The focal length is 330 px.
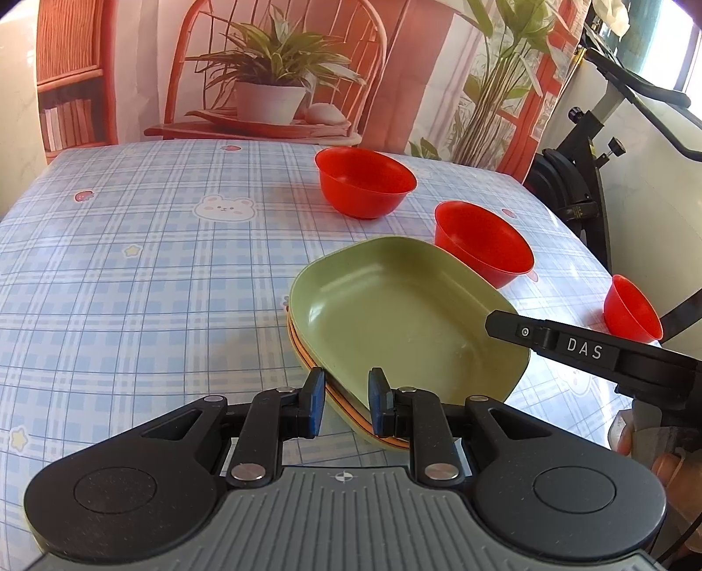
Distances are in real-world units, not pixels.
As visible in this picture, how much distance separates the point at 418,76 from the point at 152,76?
0.580 meters

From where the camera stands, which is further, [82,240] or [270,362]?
[82,240]

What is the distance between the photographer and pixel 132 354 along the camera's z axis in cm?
19.2

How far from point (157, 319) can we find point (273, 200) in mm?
194

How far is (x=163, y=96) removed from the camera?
19.75 inches

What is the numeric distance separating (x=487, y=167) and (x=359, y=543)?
976 mm

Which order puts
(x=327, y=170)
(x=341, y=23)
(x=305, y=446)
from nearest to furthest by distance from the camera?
(x=305, y=446), (x=327, y=170), (x=341, y=23)

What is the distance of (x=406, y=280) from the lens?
22.6 cm

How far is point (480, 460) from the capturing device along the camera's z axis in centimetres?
7.0

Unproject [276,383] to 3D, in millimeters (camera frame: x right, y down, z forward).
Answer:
(-47, 61, 209)

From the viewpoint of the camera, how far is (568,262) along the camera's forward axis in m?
0.444

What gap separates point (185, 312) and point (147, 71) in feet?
1.898

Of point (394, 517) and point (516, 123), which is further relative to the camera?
point (516, 123)

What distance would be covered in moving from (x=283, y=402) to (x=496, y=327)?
129 millimetres

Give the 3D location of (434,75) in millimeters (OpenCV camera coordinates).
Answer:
(206, -502, 614)

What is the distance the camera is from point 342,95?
2.014 ft

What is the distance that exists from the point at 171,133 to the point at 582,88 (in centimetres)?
151.9

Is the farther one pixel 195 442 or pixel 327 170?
pixel 327 170

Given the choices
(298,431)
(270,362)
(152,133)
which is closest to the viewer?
(298,431)

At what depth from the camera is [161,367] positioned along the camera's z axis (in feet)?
0.632

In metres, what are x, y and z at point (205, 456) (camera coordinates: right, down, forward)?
(-0.034, 0.040, 0.067)

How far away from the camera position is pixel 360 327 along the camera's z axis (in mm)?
198

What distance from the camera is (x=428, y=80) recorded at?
623 mm
